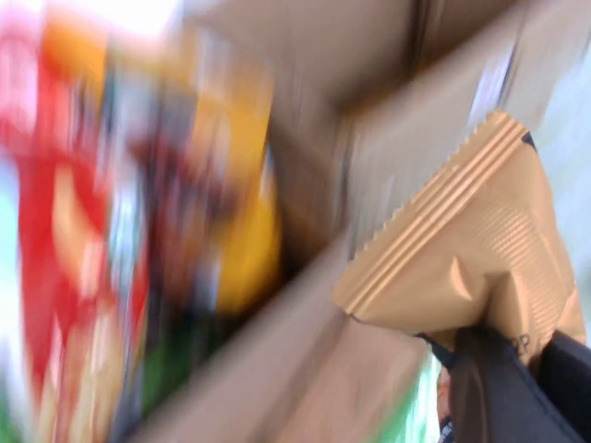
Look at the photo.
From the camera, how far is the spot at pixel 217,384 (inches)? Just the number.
11
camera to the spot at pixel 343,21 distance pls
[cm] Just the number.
51
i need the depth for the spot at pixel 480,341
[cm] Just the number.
10
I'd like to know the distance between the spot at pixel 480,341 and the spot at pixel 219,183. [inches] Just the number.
9
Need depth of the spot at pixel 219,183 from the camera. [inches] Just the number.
13
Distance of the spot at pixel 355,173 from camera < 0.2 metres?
no
